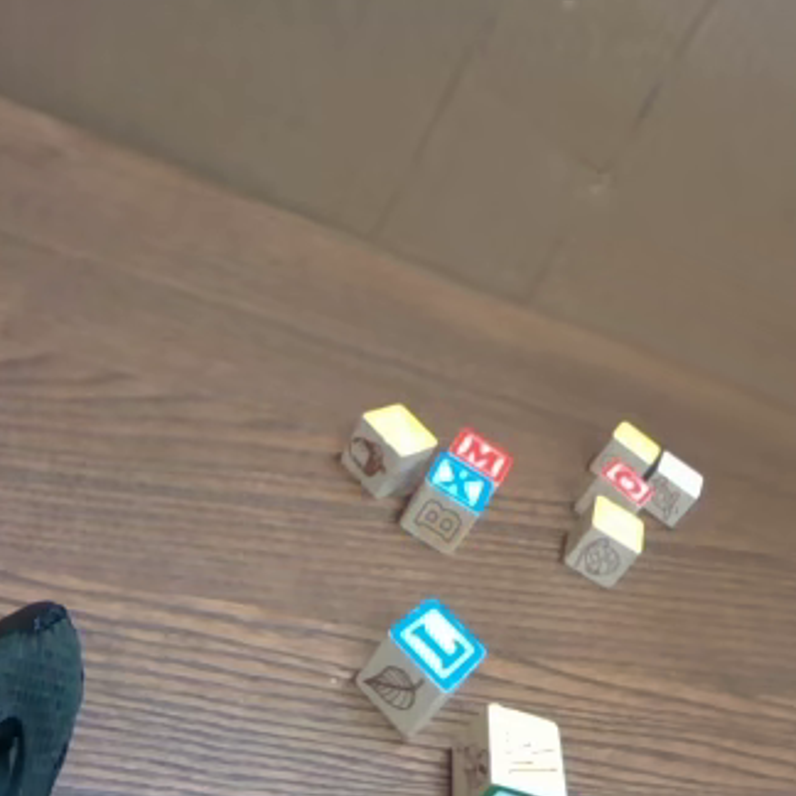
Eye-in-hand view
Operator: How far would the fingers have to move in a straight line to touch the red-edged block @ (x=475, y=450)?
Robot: Roughly 0.308 meters.
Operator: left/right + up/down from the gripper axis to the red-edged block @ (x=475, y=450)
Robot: Left by 0.003 meters; down by 0.144 meters.
